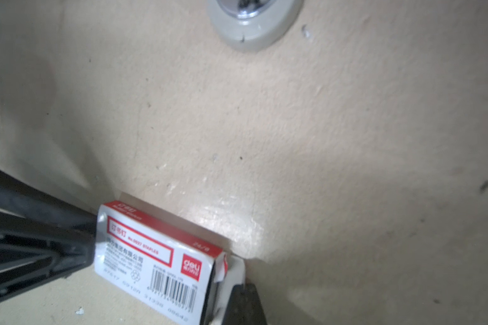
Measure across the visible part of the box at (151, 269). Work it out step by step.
Real size ≈ 3.9 cm
Opposite edges: (138, 298), (173, 225)
Size in pixels = sqrt((173 - 138)^2 + (298 - 225)^2) = 81 px
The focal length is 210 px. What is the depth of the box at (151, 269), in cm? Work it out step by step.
Distance from the camera = focal length * real size / size in pixels = 210 * 3.9 / 81 = 10.1 cm
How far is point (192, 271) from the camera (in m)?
0.094
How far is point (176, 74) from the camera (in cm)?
9.7
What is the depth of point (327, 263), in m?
0.086
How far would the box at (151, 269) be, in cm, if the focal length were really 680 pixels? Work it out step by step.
Distance from the camera = focal length * real size / size in pixels = 680 * 3.9 / 81 = 32.7 cm
